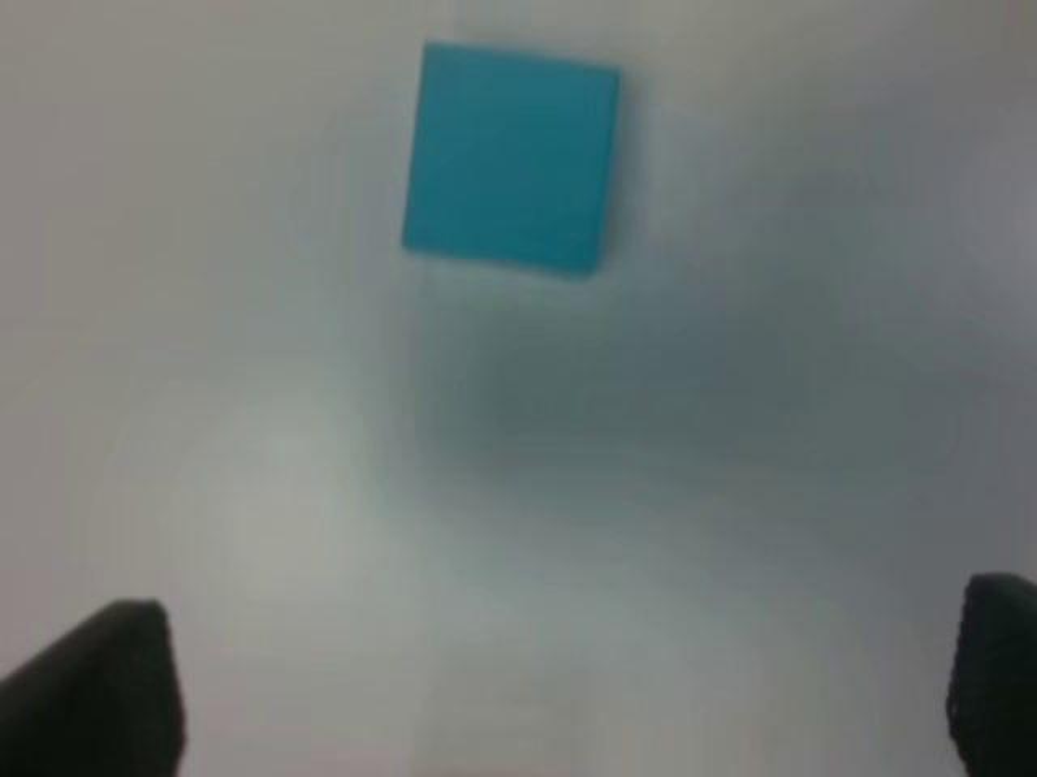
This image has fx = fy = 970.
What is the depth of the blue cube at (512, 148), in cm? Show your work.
Actual span ≈ 3.9 cm
Edges: (498, 258), (524, 56)
Span in the image = √((524 - 498)² + (258 - 56)²) = 204 px
Depth = focal length · actual span / span in the image = 970 · 3.9 / 204 = 18.5 cm
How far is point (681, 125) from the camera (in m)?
0.229
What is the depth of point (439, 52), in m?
0.191
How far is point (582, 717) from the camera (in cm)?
23.6
